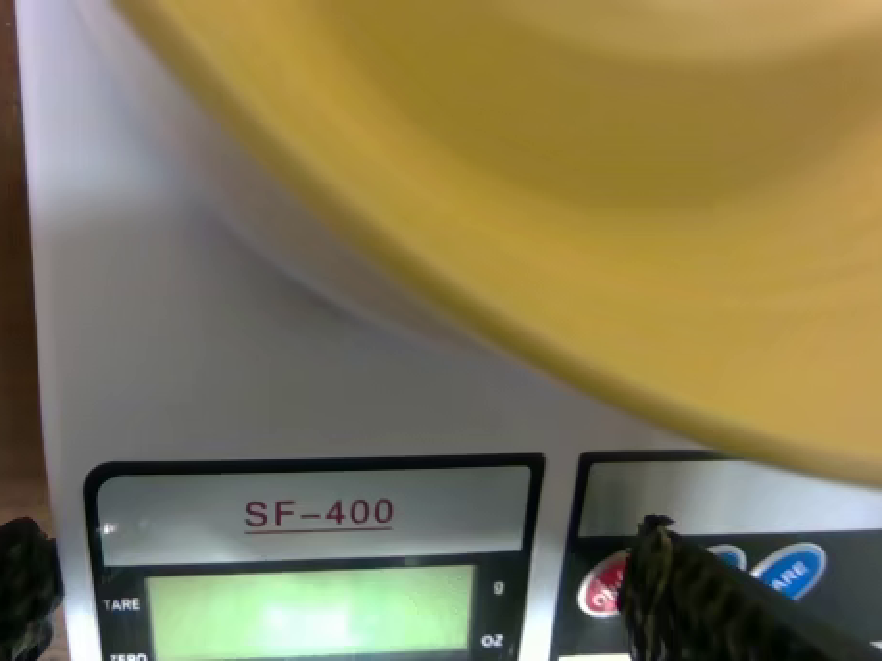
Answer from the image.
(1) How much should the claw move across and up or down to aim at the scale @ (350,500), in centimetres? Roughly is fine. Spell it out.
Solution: Right: zero centimetres, up: one centimetre
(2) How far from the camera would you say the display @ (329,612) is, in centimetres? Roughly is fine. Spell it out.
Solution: Ten centimetres
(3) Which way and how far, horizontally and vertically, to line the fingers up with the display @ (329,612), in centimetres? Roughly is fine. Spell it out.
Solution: Left: zero centimetres, down: one centimetre
